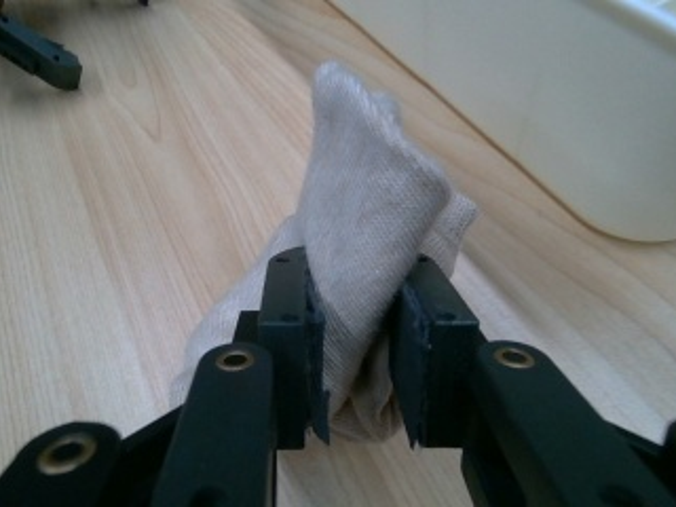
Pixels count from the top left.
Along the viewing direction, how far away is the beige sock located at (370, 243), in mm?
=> 87 millimetres
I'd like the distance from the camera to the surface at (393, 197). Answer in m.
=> 0.085 metres
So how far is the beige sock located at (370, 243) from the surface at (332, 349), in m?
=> 0.022 metres
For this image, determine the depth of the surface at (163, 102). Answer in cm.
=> 23.1 centimetres
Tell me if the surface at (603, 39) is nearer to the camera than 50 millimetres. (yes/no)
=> no
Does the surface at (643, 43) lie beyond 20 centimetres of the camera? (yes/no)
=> no
